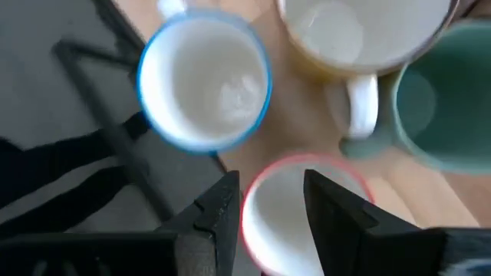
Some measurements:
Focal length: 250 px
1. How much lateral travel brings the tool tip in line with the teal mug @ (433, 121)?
It's 0.174m to the right.
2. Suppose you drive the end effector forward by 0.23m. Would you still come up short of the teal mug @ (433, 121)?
no
